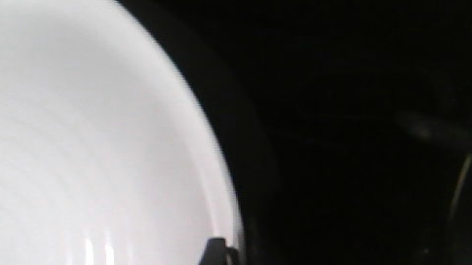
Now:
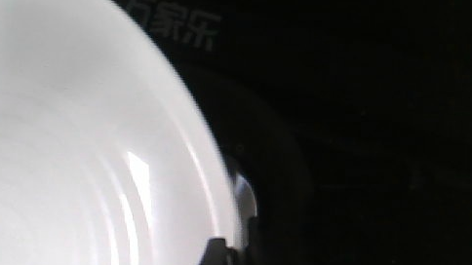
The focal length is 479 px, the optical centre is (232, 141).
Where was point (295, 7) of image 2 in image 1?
out of view
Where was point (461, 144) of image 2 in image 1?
out of view
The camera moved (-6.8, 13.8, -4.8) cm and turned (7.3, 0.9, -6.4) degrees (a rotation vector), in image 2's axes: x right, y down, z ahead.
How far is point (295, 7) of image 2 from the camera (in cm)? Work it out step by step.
In image 1: out of view, so can't triangulate
Depth by eye ~ 18.9 cm
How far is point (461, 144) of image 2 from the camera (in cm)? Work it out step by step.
In image 1: out of view, so can't triangulate
Depth by eye ~ 17.2 cm
